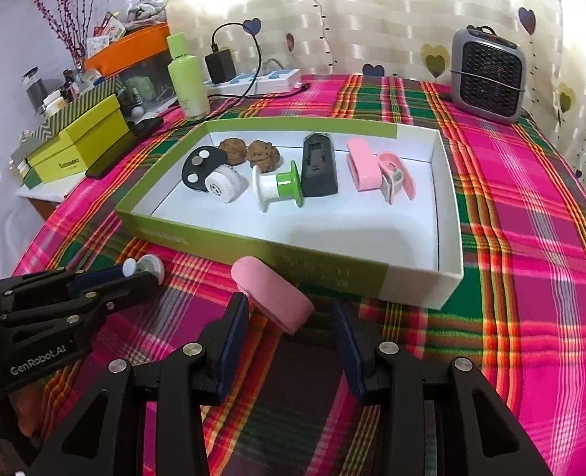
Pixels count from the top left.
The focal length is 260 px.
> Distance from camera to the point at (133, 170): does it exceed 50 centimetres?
no
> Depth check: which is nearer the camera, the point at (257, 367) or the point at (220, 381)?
point at (220, 381)
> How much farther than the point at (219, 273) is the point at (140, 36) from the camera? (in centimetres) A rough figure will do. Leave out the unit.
20
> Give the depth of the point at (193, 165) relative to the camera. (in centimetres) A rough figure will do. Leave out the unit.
22
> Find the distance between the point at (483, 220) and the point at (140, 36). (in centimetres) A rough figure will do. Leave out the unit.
68
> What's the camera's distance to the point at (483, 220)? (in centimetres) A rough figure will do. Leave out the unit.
16
